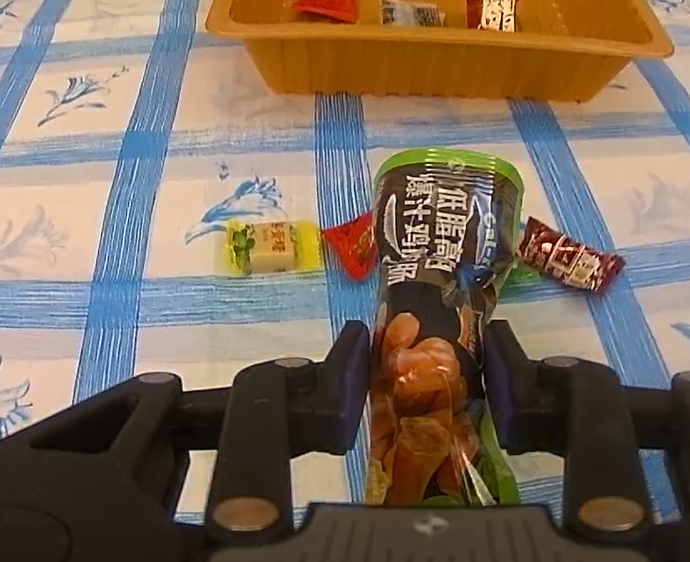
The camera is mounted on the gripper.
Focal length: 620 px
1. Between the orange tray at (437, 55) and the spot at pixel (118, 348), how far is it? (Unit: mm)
232 millimeters
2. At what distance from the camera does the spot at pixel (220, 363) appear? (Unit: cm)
27.0 centimeters
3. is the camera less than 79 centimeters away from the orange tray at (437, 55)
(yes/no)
Yes
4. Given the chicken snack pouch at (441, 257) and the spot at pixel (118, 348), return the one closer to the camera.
The chicken snack pouch at (441, 257)
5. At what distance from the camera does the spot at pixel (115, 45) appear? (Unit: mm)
413 millimeters
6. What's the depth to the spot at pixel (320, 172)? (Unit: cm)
33.8 centimeters
